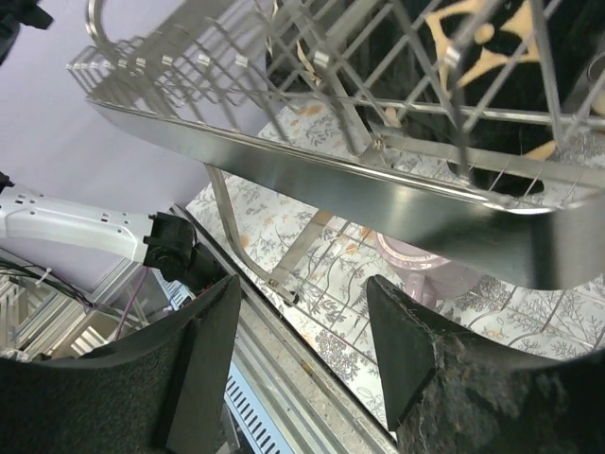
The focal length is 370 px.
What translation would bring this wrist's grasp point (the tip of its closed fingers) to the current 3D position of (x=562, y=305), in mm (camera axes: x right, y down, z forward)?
(266, 58, 229)

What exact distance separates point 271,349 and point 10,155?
1.993ft

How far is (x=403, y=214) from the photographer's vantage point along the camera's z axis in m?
0.094

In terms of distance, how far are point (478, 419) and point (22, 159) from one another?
86.6cm

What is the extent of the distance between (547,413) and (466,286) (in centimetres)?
39.3

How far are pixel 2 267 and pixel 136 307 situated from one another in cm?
27.4

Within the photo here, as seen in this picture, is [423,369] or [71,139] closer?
[423,369]

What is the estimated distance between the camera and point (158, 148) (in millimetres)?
832

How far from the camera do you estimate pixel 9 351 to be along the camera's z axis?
0.905 metres

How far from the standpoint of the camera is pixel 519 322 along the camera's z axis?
1.278 feet

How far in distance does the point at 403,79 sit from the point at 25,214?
1.773 ft

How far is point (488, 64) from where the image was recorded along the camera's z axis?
0.424 m

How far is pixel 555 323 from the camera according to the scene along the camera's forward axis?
373mm

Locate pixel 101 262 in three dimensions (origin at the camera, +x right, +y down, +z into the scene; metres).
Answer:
(-0.481, 0.073, 0.865)

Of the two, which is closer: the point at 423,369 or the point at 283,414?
the point at 423,369

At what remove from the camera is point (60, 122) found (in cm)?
70.4

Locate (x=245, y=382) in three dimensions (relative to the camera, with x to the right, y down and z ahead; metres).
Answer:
(-0.085, 0.212, 0.516)

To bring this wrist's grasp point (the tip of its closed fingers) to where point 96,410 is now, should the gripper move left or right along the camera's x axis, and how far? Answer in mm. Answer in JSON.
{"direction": "left", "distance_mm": 30}

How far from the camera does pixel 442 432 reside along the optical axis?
69 millimetres

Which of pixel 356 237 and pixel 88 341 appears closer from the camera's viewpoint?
pixel 356 237

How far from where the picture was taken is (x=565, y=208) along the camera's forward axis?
64 mm

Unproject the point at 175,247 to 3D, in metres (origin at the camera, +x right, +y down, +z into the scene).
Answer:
(-0.200, 0.025, 0.565)

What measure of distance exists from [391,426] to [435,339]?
4.4cm

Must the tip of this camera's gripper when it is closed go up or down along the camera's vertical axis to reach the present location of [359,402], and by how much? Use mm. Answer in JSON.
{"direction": "down", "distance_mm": 179}

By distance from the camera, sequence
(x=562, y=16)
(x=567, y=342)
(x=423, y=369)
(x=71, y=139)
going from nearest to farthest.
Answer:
(x=423, y=369) → (x=567, y=342) → (x=562, y=16) → (x=71, y=139)

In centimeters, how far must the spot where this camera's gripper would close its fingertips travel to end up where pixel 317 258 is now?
43.3

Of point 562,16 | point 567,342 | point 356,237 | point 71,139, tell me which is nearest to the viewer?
point 567,342
